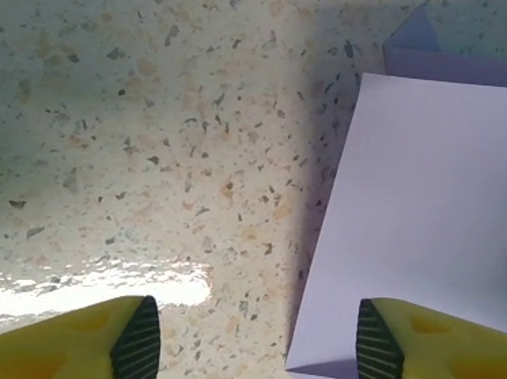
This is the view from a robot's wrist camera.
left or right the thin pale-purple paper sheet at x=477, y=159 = right
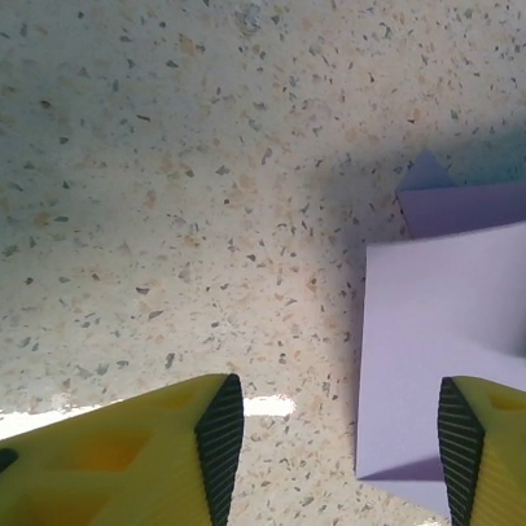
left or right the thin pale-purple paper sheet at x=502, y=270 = right
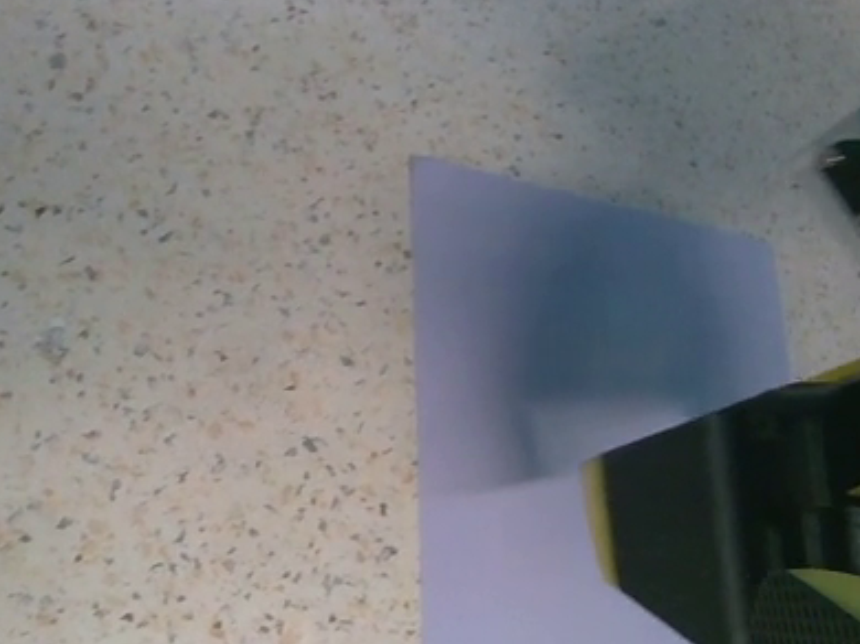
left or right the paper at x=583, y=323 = right
